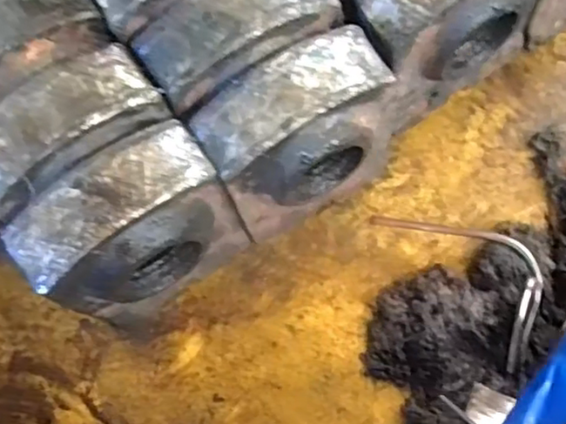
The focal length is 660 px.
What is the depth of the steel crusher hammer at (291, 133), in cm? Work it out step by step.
Opposite edges: (217, 174), (392, 75)
Real size across the view: about 18.1 cm
Size in pixels = sqrt((392 - 217)^2 + (174 - 75)^2) = 201 px
Depth = focal length * real size / size in pixels = 660 * 18.1 / 201 = 59.4 cm
